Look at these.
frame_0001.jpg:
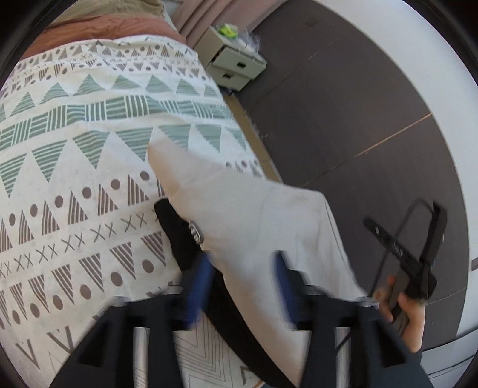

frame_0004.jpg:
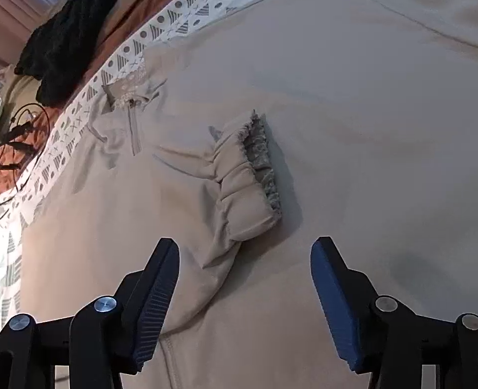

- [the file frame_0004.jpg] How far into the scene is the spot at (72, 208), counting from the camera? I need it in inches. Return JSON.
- {"result_in": 15.1}
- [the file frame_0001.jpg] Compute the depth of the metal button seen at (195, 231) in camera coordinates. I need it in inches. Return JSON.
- {"result_in": 6.1}
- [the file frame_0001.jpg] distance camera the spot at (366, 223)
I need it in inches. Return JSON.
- {"result_in": 9.6}
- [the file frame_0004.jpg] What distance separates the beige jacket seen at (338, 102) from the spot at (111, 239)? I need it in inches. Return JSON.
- {"result_in": 9.7}
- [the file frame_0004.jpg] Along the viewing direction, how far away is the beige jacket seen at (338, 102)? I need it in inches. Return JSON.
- {"result_in": 8.1}
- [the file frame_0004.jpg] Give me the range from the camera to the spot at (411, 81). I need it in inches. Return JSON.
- {"result_in": 6.9}
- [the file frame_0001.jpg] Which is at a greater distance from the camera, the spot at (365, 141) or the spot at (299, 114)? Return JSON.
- {"result": "spot at (299, 114)"}
